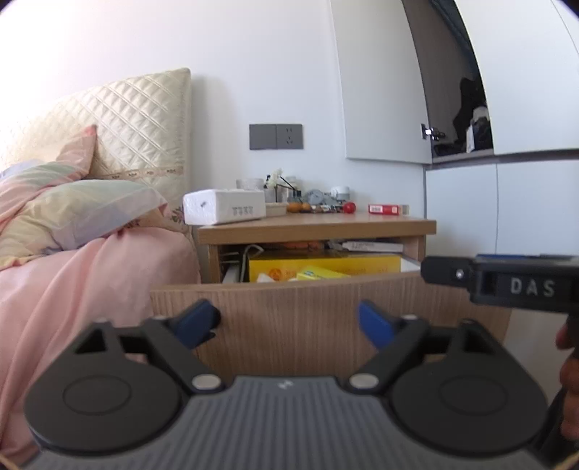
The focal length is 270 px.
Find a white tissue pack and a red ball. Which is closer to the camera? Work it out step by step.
White tissue pack: pixel (208, 206), depth ~ 42.3 cm
Red ball: pixel (350, 206), depth ~ 64.2 cm
Depths: 42.3 < 64.2
Closer: white tissue pack
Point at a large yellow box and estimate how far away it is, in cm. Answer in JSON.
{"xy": [280, 265], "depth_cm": 41.3}
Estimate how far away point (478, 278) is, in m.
0.106
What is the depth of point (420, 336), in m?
0.079
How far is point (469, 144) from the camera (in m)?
0.693
